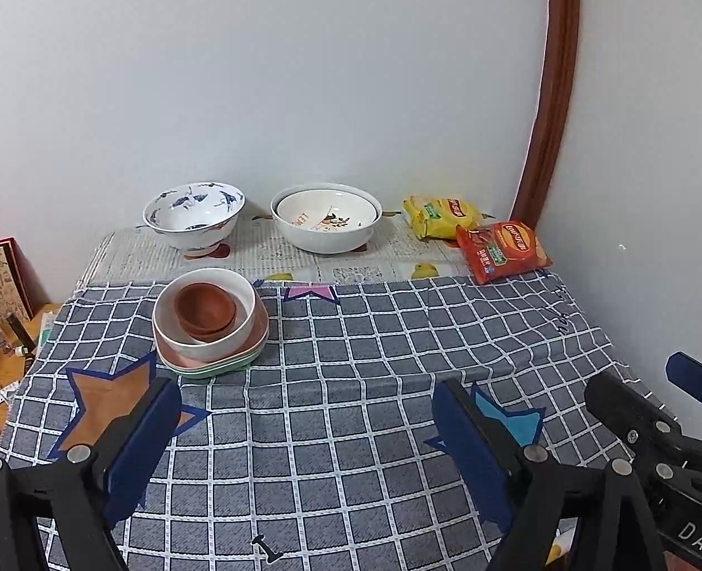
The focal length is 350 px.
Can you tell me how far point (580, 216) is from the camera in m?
0.660

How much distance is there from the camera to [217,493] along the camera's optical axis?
10.50 inches

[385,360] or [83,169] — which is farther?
[83,169]

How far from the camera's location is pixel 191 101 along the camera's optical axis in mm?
513

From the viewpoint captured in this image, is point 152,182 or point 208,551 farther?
point 152,182

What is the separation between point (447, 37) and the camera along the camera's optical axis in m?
0.542

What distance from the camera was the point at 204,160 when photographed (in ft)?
1.925

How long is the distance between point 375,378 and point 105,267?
1.623 feet

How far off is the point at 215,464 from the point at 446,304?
393 mm

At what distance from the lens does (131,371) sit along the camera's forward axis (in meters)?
0.342

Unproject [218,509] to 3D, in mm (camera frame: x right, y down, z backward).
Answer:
(-117, 210, -255)

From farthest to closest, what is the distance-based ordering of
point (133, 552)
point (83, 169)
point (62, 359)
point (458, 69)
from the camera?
point (458, 69) > point (83, 169) > point (62, 359) > point (133, 552)

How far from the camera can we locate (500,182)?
78.4cm

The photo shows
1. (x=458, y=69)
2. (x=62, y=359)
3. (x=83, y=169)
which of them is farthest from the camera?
(x=458, y=69)

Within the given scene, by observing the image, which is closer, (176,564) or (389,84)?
(176,564)

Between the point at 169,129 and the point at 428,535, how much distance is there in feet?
2.379

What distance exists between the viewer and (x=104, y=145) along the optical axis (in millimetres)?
499

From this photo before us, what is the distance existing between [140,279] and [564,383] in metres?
0.675

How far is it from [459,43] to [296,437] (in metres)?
0.744

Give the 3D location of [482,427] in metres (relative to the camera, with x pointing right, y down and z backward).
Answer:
(0.039, 0.040, -0.088)

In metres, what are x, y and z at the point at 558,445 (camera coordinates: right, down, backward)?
(0.265, 0.194, -0.339)

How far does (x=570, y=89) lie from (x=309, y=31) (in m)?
0.593

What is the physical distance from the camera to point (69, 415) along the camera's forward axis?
0.272m
